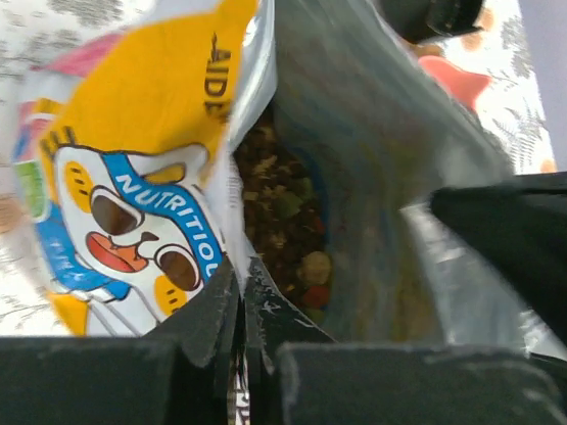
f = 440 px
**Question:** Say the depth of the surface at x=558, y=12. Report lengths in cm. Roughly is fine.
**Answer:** 62 centimeters

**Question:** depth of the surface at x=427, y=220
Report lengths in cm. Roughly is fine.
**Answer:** 18 centimeters

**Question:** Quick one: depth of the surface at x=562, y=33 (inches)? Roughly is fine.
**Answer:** 25 inches

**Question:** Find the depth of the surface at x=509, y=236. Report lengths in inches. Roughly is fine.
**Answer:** 6 inches

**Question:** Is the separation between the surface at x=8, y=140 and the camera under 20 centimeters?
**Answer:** Nope

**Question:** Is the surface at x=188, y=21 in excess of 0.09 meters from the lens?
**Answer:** Yep

